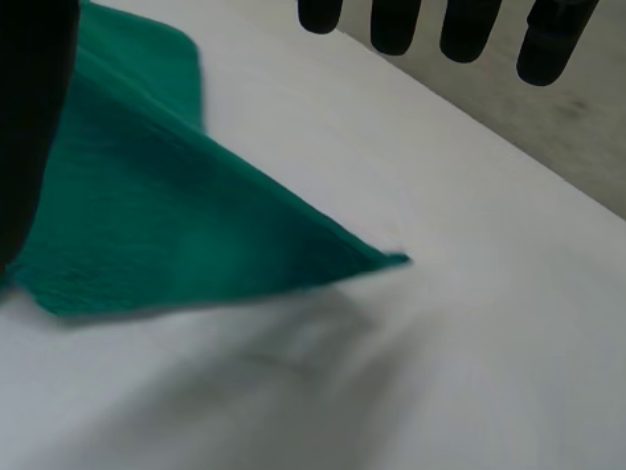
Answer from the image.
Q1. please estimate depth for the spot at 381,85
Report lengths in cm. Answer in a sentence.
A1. From the lens, the spot at 381,85 is about 59.2 cm away.

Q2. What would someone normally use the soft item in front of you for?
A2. It looks like a cloth or towel, normally used for wiping or drying things.

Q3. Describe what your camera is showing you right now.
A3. A teal-green cloth with a pointed corner lies over a plain white surface, with soft shadows below it. Black gripper parts show at the left and top edges of the view. Beyond the edge of the white surface, at the upper right, is a dull grey-beige area.

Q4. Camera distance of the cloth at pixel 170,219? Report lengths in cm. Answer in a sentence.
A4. The camera sees the cloth at pixel 170,219 at a depth of 26.1 cm.

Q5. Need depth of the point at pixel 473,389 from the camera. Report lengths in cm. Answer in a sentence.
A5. The point at pixel 473,389 sits 27.6 cm from the camera.

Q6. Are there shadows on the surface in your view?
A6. Yes, there are soft shadows.

